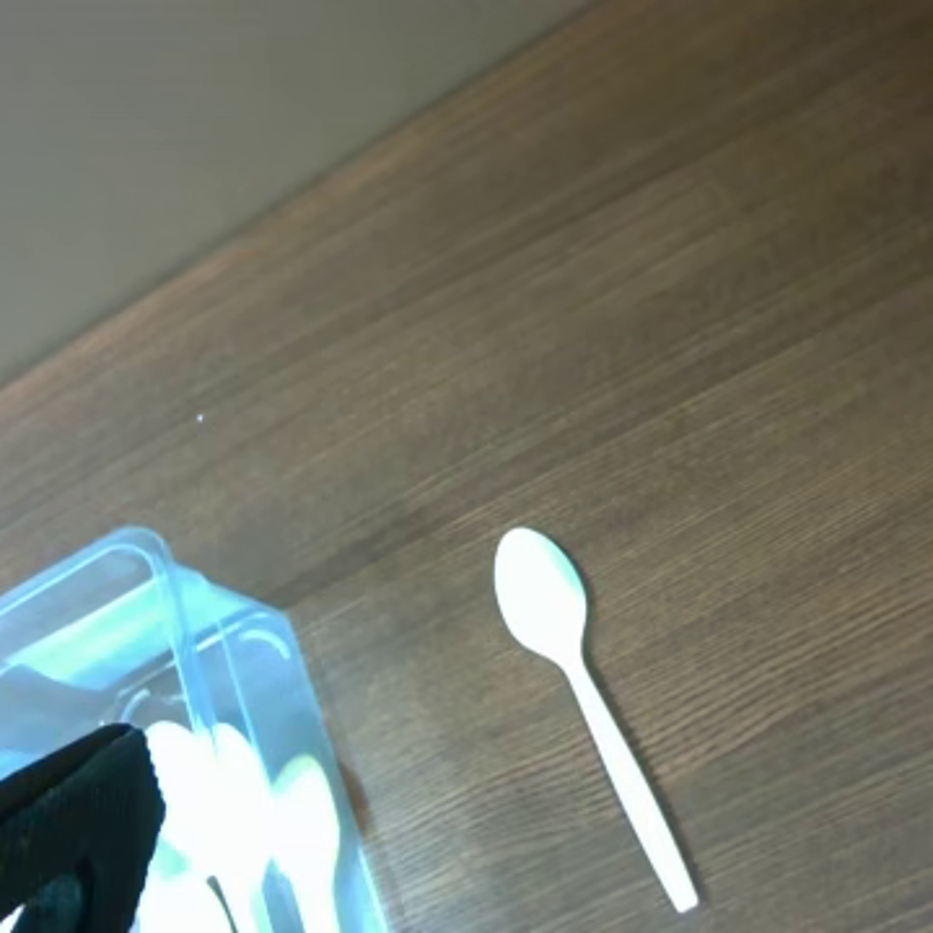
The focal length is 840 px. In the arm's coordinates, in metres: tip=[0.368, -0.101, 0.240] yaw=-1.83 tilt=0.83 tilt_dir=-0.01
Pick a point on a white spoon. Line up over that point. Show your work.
White spoon: at (537, 584)
Spot straight below the gripper: (733, 785)
Offset right in the image ≈ -0.080 m
Offset up in the image ≈ 0.082 m
Image right, in the arm's axes = (cos(yaw), sin(yaw)) = (cos(-1.83), sin(-1.83)) = (-0.256, -0.967)
Image up, in the arm's axes = (-sin(yaw), cos(yaw)) = (0.967, -0.256)
Move = offset right · image right + offset up · image up = -0.080 · (-0.256, -0.967) + 0.082 · (0.967, -0.256) = (0.100, 0.056) m
Goal = tip + move = (0.368, -0.101) + (0.100, 0.056) = (0.468, -0.045) m
Length of the move = √(0.100² + 0.056²) = 0.115 m
Already lined up (within 0.02 m)? 0.115 ≥ 0.02, so no
